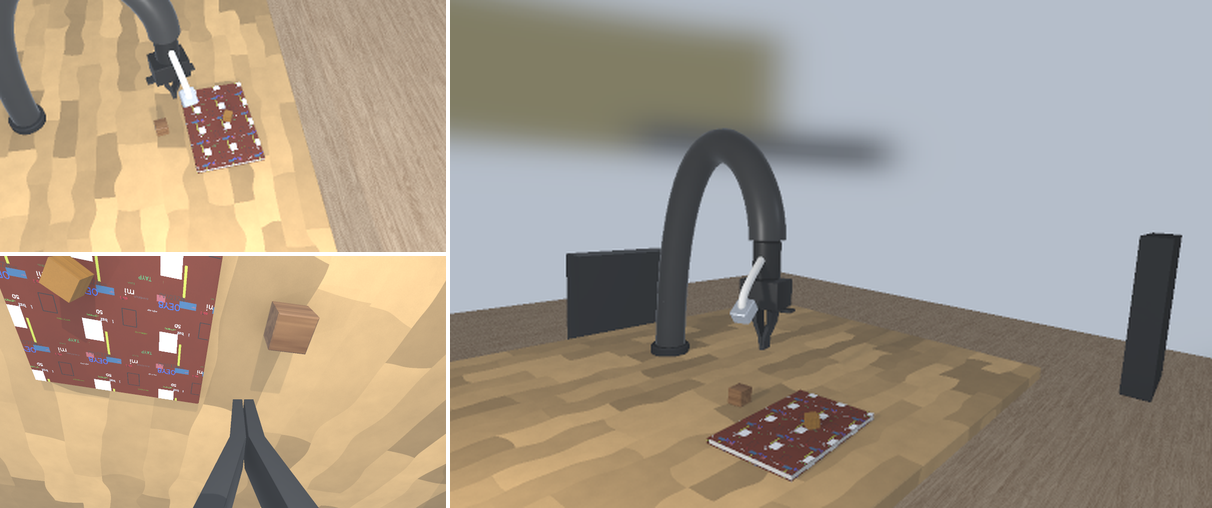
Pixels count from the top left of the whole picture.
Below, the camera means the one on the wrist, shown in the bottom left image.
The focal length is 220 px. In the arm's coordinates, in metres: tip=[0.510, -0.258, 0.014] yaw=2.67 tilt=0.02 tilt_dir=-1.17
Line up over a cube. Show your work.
Cube: pixel (66, 278)
Going straight down, the gripper lands at: (234, 329)
Gap right in the picture ≈ -0.119 m
Gap up in the picture ≈ 0.048 m
Picture right, in the arm's axes = (cos(yaw), sin(yaw)) = (cos(2.67), sin(2.67)) = (-0.891, 0.454)
Picture up, in the arm's axes = (-sin(yaw), cos(yaw)) = (-0.454, -0.891)
Move = gap right × picture right + gap up × picture up = -0.119 × (-0.891, 0.454) + 0.048 × (-0.454, -0.891) = (0.084, -0.097) m
New position = tip + move = (0.510, -0.258) + (0.084, -0.097) = (0.594, -0.355) m
Length of the move = √(0.084² + (-0.097)²) = 0.128 m
Lined up already (within 0.02 m)? 0.128 ≥ 0.02, so no
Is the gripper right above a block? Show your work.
Block: pixel (289, 327)
Going straight down, the gripper lands at: (234, 329)
Gap right in the picture ≈ 0.040 m
Gap up in the picture ≈ 0.014 m
Picture right, in the arm's axes = (cos(yaw), sin(yaw)) = (cos(2.67), sin(2.67)) = (-0.891, 0.454)
Picture up, in the arm's axes = (-sin(yaw), cos(yaw)) = (-0.454, -0.891)
Move = gap right × picture right + gap up × picture up = 0.040 × (-0.891, 0.454) + 0.014 × (-0.454, -0.891) = (-0.042, 0.006) m
New position = tip + move = (0.510, -0.258) + (-0.042, 0.006) = (0.468, -0.252) m
Length of the move = √((-0.042)² + 0.006²) = 0.042 m
Lined up (within 0.02 m)? 0.042 ≥ 0.02, so no
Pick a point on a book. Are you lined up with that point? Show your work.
Book: pixel (118, 323)
Going straight down, the gripper lands at: (234, 329)
Gap right in the picture ≈ -0.102 m
Gap up in the picture ≈ 0.009 m
Picture right, in the arm's axes = (cos(yaw), sin(yaw)) = (cos(2.67), sin(2.67)) = (-0.891, 0.454)
Picture up, in the arm's axes = (-sin(yaw), cos(yaw)) = (-0.454, -0.891)
Move = gap right × picture right + gap up × picture up = -0.102 × (-0.891, 0.454) + 0.009 × (-0.454, -0.891) = (0.087, -0.054) m
New position = tip + move = (0.510, -0.258) + (0.087, -0.054) = (0.597, -0.312) m
Length of the move = √(0.087² + (-0.054)²) = 0.102 m
Lined up (within 0.02 m)? 0.102 ≥ 0.02, so no
